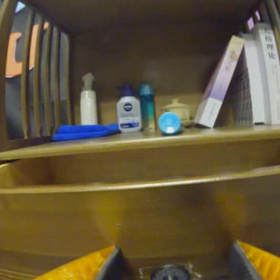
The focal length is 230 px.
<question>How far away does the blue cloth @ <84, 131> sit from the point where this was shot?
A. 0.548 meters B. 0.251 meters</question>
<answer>A</answer>
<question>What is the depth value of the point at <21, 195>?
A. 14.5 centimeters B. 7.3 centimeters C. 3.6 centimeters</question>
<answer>A</answer>
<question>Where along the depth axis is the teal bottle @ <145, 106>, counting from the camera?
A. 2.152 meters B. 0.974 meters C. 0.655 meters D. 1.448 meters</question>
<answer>C</answer>
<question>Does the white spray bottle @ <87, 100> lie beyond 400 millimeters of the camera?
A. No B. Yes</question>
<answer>B</answer>
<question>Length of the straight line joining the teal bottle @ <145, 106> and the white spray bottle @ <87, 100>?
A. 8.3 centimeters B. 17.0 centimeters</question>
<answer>B</answer>
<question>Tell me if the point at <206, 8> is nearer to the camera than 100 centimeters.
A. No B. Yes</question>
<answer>B</answer>
